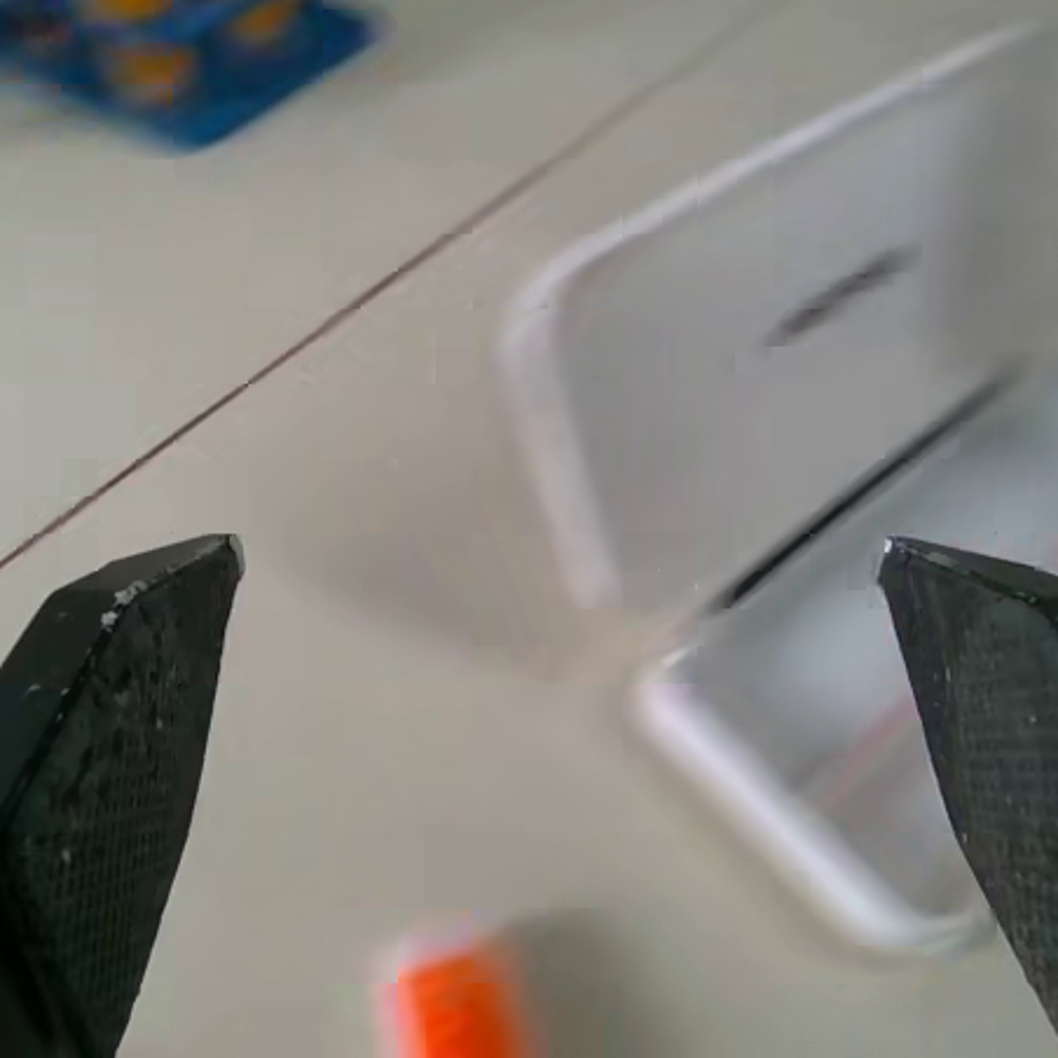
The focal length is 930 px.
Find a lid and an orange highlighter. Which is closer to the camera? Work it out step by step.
Lid: pixel (719, 361), depth: about 22.2 cm
Orange highlighter: pixel (450, 993), depth: about 17.0 cm
Depths: 17.0 < 22.2
Answer: orange highlighter
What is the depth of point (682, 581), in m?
0.234
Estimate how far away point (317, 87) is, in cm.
40.7
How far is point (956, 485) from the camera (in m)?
0.263
